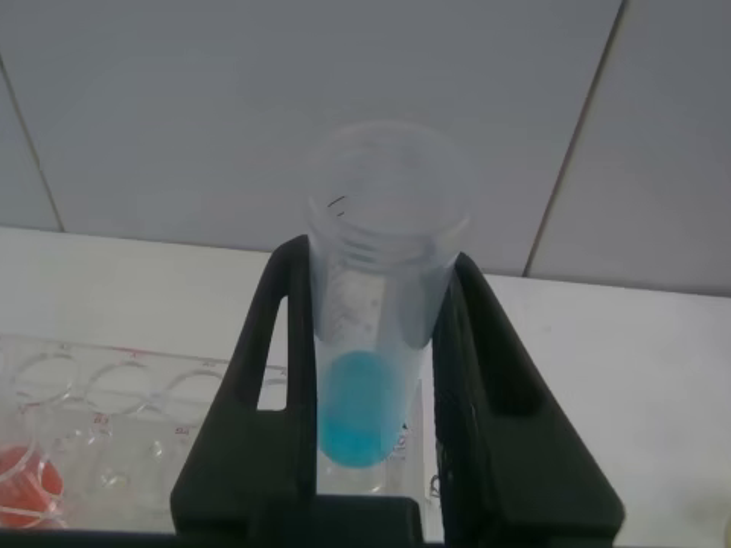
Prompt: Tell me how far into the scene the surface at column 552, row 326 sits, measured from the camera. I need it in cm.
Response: around 37.4 cm

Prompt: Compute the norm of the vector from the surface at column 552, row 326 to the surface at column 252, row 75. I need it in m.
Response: around 0.277 m

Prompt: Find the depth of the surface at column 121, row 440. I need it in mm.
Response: around 210 mm

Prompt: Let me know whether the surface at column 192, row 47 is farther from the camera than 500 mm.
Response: no

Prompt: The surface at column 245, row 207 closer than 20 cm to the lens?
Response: no

